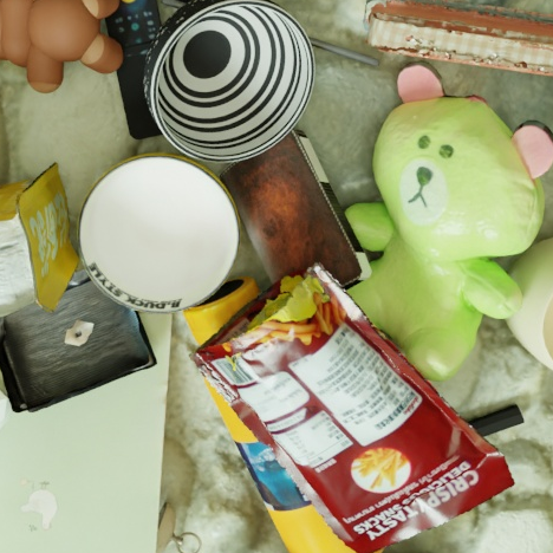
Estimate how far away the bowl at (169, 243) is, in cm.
80.5
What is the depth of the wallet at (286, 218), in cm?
78.9
